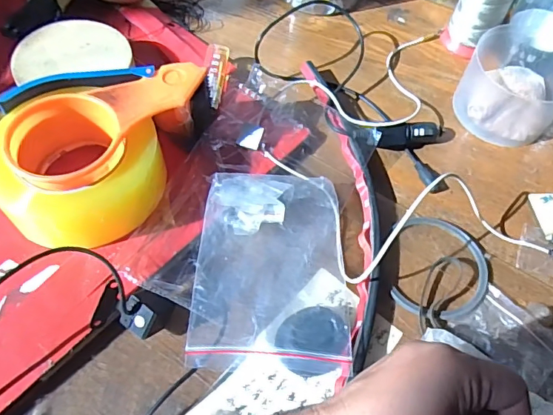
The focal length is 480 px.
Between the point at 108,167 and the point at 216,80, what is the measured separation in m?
0.154

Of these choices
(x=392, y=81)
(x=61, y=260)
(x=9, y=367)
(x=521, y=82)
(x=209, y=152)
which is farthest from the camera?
(x=392, y=81)

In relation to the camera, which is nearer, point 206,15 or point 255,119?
point 255,119

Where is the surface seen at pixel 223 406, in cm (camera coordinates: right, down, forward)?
(-3.5, 12.9, 31.1)

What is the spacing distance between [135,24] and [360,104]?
0.241m

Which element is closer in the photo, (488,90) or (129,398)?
(129,398)

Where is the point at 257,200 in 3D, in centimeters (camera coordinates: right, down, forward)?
(-1.5, -0.5, 36.1)

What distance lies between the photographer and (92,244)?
0.344 metres

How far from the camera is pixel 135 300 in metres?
0.316

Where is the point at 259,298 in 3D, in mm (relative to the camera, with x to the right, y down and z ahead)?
(-11, 61, 322)

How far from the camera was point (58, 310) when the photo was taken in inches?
12.92

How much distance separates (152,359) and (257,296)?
8.3 centimetres

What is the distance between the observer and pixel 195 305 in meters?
0.317

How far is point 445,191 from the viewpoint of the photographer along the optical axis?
418 millimetres

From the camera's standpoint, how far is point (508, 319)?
35.1cm

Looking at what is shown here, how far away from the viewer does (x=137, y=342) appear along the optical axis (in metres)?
0.334

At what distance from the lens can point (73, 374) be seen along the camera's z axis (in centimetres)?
31.4

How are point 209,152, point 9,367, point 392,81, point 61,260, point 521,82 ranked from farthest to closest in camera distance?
point 392,81 > point 521,82 > point 209,152 > point 61,260 > point 9,367

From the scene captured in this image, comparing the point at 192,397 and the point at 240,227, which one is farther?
the point at 240,227

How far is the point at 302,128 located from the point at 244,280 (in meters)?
0.166

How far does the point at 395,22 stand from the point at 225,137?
10.43 inches

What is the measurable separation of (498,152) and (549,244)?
10.0cm

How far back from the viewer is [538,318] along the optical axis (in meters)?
0.351
